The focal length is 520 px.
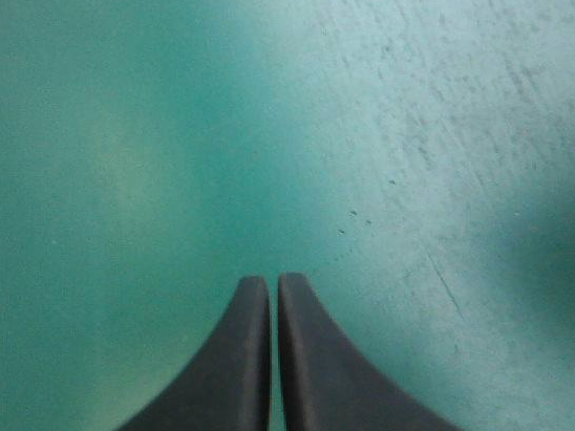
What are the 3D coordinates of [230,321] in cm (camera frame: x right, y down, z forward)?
(-1.0, 1.9, 9.6)

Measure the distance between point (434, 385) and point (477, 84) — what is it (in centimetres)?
17.8

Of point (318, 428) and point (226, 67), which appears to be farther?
point (226, 67)

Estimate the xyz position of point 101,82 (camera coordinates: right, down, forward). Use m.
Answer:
(-0.139, -0.099, 0.377)

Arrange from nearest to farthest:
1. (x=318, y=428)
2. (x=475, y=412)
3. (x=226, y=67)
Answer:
(x=318, y=428)
(x=475, y=412)
(x=226, y=67)

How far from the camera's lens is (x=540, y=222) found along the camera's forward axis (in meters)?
0.295

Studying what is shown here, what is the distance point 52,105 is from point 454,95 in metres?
0.285

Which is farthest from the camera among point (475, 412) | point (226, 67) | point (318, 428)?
point (226, 67)

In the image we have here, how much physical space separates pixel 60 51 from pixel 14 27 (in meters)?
0.055

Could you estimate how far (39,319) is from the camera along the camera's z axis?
1.103 feet

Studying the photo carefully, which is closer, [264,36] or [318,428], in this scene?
[318,428]

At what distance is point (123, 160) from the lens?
1.166ft

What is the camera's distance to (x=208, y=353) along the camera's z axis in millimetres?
86

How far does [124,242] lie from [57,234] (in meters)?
0.051

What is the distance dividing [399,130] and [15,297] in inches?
10.71

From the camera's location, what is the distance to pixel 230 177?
337mm

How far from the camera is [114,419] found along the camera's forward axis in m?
0.312

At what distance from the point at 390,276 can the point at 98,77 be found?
0.837ft

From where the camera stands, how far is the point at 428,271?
300 mm

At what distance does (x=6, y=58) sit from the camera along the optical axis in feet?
1.315

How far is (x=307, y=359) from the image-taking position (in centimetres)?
8.3

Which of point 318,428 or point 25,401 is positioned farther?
point 25,401

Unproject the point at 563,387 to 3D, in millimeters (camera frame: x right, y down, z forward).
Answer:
(138, 85, 275)
